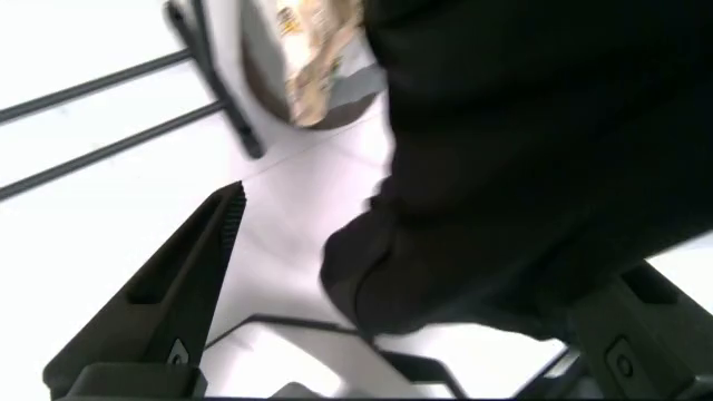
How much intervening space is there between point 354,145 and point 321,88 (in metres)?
0.405

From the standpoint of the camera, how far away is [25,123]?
670 mm

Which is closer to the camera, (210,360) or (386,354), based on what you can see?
(210,360)

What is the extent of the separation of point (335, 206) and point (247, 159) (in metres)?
0.211

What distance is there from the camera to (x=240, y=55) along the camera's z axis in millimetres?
773

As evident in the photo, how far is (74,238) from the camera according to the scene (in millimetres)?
637

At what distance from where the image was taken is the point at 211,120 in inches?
30.11

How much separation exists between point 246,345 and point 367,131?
566mm

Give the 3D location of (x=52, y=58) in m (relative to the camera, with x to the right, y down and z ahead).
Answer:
(-0.611, -0.292, 0.720)

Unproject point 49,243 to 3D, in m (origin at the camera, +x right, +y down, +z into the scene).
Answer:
(-0.536, 0.071, 0.626)

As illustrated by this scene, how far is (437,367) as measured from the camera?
0.505m

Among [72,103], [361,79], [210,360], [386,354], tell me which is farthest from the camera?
[72,103]

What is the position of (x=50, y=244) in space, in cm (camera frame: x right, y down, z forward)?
(-53.4, 7.3, 62.5)

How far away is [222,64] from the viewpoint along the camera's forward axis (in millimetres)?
809

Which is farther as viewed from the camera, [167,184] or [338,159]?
[338,159]

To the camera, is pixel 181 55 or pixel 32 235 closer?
pixel 32 235

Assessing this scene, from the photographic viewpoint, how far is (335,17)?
33.4 cm

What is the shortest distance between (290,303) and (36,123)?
1.938 feet

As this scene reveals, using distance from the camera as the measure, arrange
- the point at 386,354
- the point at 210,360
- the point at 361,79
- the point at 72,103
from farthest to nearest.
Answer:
1. the point at 72,103
2. the point at 361,79
3. the point at 386,354
4. the point at 210,360

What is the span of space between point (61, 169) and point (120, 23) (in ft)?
1.153

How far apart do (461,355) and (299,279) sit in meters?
0.376

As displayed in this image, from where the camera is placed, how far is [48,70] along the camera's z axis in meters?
0.711

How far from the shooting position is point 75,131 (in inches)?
27.13
